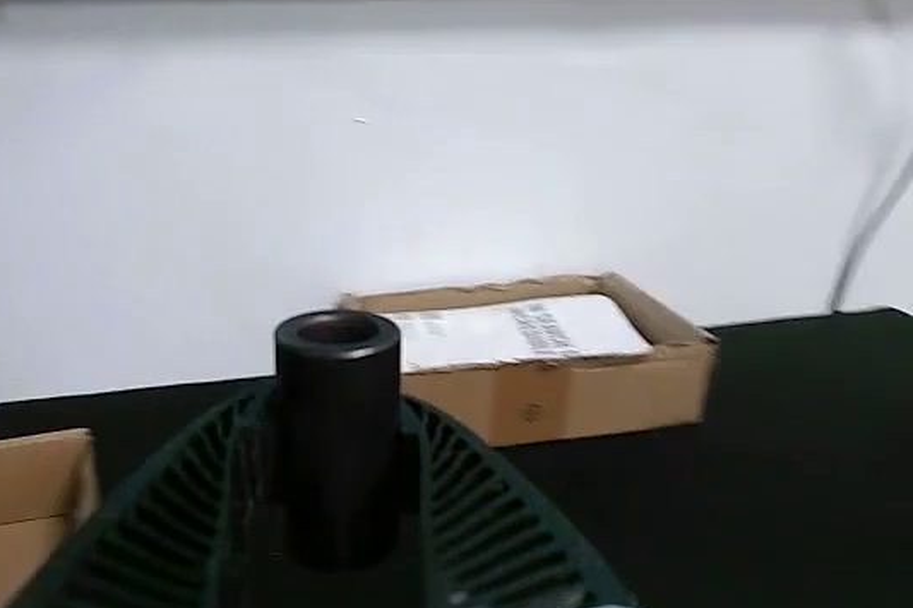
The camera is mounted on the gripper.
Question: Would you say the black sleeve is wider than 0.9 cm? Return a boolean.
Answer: true

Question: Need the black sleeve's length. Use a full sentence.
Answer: Measured end to end, the black sleeve is approximately 4.1 cm.

